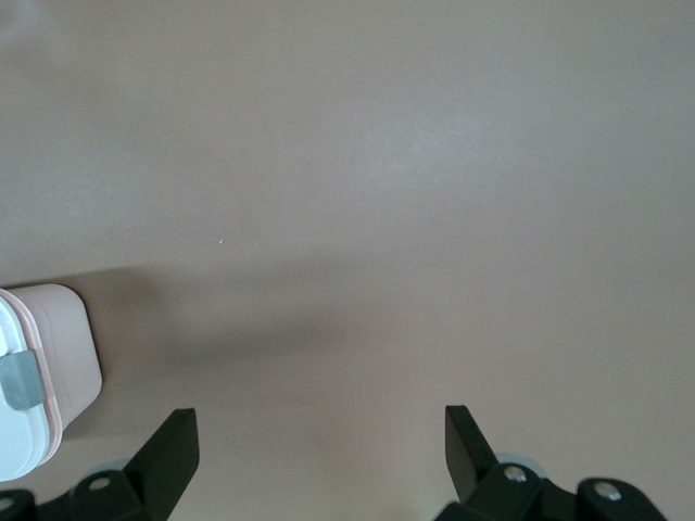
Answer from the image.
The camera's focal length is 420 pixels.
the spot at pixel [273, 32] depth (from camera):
0.569 metres.
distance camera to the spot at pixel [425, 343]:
0.630 metres.
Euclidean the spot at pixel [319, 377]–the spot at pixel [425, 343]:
0.168 metres.
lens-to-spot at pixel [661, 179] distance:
0.582 metres.
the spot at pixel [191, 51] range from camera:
0.576 metres.
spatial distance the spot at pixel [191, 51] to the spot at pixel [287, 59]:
0.133 metres.
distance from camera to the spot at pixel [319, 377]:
0.644 metres.
